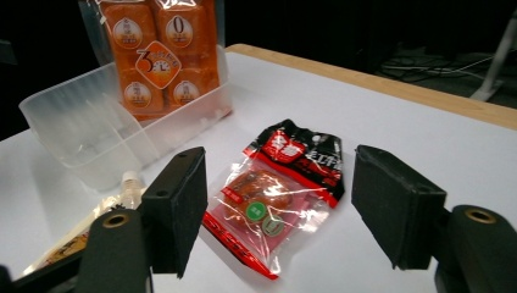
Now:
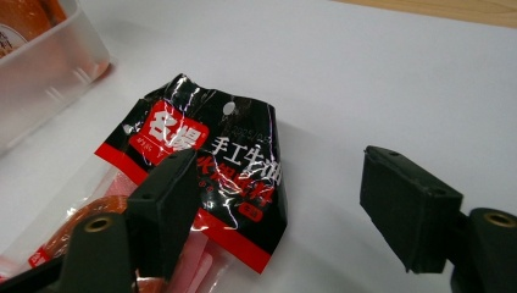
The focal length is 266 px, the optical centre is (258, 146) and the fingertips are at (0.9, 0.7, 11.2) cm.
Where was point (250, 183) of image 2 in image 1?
[329, 171]
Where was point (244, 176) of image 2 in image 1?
[325, 168]
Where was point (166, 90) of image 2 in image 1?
[280, 126]
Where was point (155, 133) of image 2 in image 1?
[276, 146]
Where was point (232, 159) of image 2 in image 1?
[319, 161]
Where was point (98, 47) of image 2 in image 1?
[229, 100]
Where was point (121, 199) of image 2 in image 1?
[263, 172]
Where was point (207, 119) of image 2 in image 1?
[304, 141]
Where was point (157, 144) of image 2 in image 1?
[277, 151]
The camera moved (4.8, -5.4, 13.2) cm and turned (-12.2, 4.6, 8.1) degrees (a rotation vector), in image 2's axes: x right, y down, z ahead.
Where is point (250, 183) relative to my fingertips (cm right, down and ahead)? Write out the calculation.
In image 1: (329, 171)
Lens distortion: small
Corrected for the turn = (329, 171) rotated by (12.2, -4.6, -8.1) degrees = (306, 106)
Parallax in y = 106 − 183 = -77 px
Pixels from centre = 106 − 146 = -40 px
Depth = (focal length × move down − pixels from centre × move ahead) / parallax = (266 × (-5.4) − (-40) × 13.2) / (-77) = (-1436.4 − (-528)) / (-77) = -908.4 / (-77) = 11.8 cm
Right of the camera = (x − centre x) × depth / focal length = (250 − 258) × 11.8 / 266 = -0.4 cm
Down from the camera = (y − centre y) × depth / focal length = (183 − 146) × 11.8 / 266 = 1.6 cm
Offset = (right, down, depth) − fingertips = (-0.4, 1.6, 11.8) − (0.9, 0.7, 11.2) = (-1.3, 0.9, 0.6) cm
Is that point where the fingertips would close? maybe
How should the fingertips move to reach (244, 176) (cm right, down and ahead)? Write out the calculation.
In image 1: (325, 168)
Lens distortion: small
Corrected for the turn = (325, 168) rotated by (12.2, -4.6, -8.1) degrees = (302, 103)
Parallax in y = 103 − 176 = -73 px
Pixels from centre = 103 − 146 = -43 px
Depth = (focal length × move down − pixels from centre × move ahead) / parallax = (266 × (-5.4) − (-43) × 13.2) / (-73) = (-1436.4 − (-567.6)) / (-73) = -868.8 / (-73) = 11.9 cm
Right of the camera = (x − centre x) × depth / focal length = (244 − 258) × 11.9 / 266 = -0.6 cm
Down from the camera = (y − centre y) × depth / focal length = (176 − 146) × 11.9 / 266 = 1.3 cm
Offset = (right, down, depth) − fingertips = (-0.6, 1.3, 11.9) − (0.9, 0.7, 11.2) = (-1.5, 0.6, 0.7) cm
Is that point where the fingertips would close? yes
